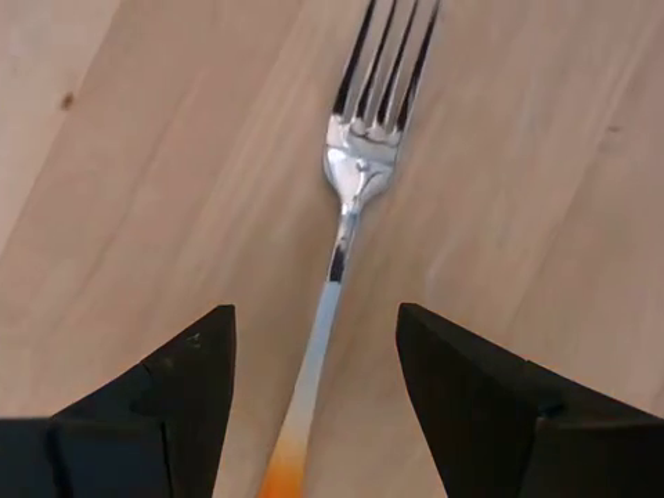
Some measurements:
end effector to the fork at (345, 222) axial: 2.1 cm
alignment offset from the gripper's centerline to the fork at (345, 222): 0.8 cm to the right, 2.2 cm up
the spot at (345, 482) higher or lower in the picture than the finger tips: lower
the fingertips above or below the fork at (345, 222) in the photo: below
